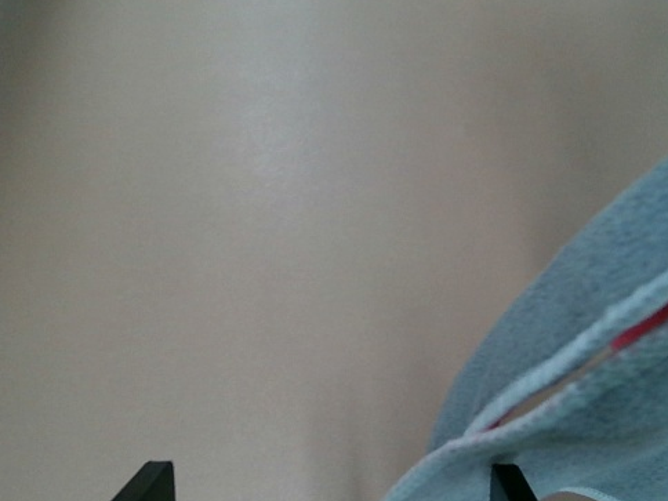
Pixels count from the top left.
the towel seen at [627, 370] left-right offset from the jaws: Right by 7.5 centimetres
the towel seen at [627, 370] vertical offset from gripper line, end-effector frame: Up by 4.1 centimetres
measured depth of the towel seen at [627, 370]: 13.3 centimetres
